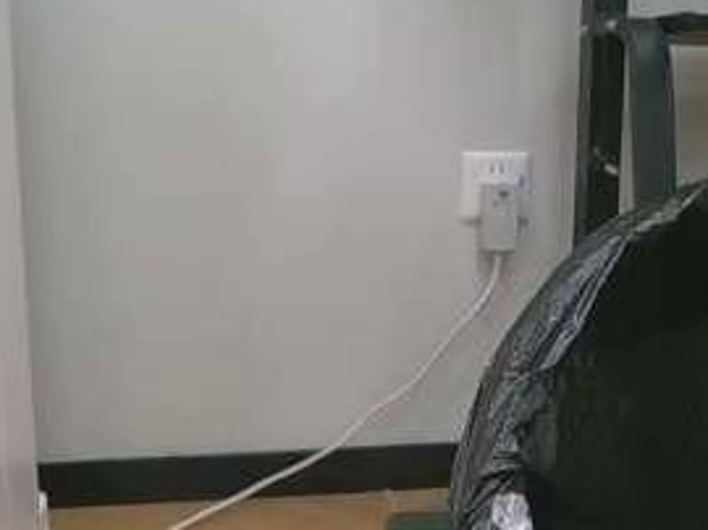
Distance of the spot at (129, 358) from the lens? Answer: Roughly 50.1 inches
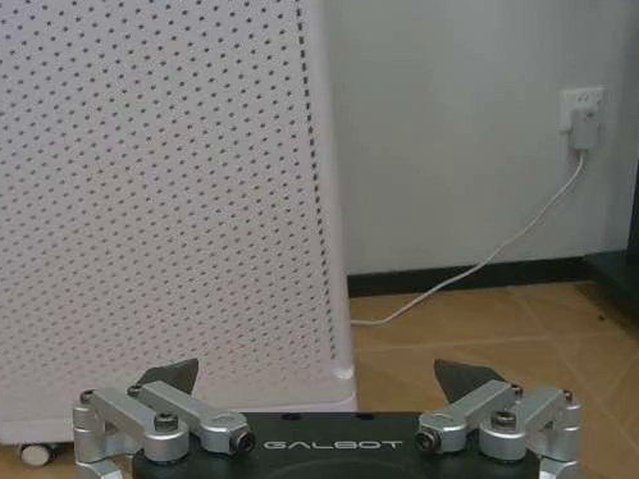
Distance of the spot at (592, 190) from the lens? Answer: Roughly 44.9 inches
